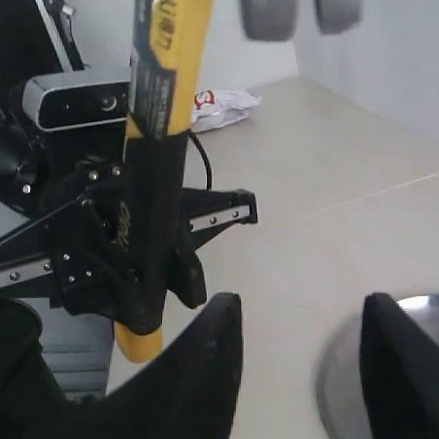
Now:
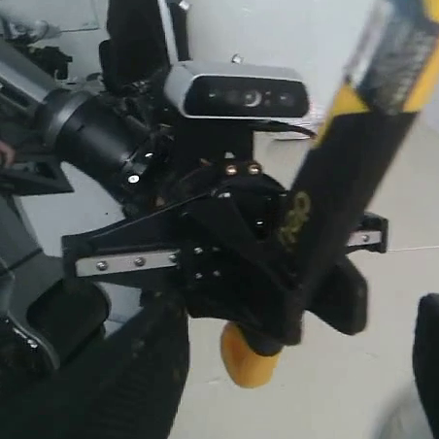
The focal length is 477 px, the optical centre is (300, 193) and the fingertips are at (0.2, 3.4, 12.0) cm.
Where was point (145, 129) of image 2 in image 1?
[26, 139]
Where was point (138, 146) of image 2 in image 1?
[24, 155]
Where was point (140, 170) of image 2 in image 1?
[30, 179]
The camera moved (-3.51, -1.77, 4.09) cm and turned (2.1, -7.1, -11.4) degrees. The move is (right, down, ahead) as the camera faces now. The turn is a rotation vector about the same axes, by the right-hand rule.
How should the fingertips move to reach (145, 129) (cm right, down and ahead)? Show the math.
In image 1: (26, 139)
Lens distortion: small, but there's too little parallax to triangulate reliably
Depth by eye ≈ 34.0 cm
Right of the camera = (x - centre x) · depth / focal length = (145 - 300) · 34.0 / 477 = -11.0 cm
Down from the camera = (y - centre y) · depth / focal length = (129 - 193) · 34.0 / 477 = -4.6 cm
Offset = (right, down, depth) - fingertips = (-11.0, -4.6, 34.0) - (0.2, 3.4, 12.0) = (-11.2, -8.0, 22.0) cm
If I closed now, would that point be between the fingertips? no
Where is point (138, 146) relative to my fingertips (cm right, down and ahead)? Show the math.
In image 1: (24, 155)
Lens distortion: small, but there's too little parallax to triangulate reliably
Depth by eye ≈ 34.3 cm
Right of the camera = (x - centre x) · depth / focal length = (138 - 300) · 34.3 / 477 = -11.6 cm
Down from the camera = (y - centre y) · depth / focal length = (146 - 193) · 34.3 / 477 = -3.4 cm
Offset = (right, down, depth) - fingertips = (-11.6, -3.4, 34.3) - (0.2, 3.4, 12.0) = (-11.8, -6.8, 22.3) cm
If I closed now, would that point be between the fingertips? no
